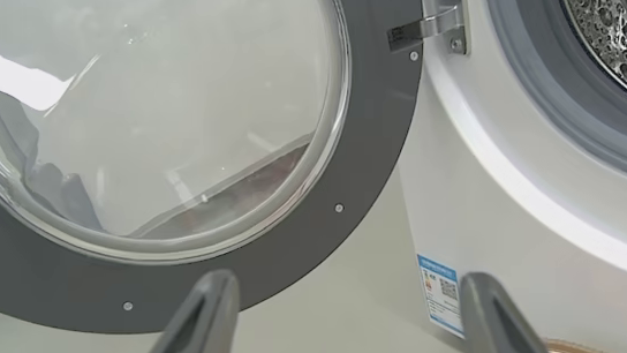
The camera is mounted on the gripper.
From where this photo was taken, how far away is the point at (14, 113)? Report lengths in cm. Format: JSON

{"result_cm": 37}

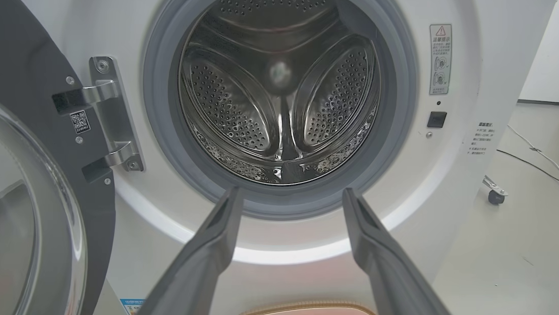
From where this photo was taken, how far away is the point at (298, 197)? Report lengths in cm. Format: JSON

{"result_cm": 35}

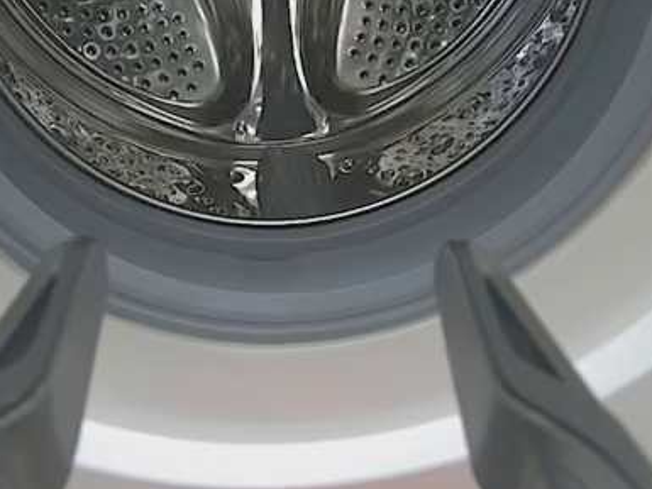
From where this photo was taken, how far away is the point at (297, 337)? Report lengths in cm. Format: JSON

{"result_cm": 37}

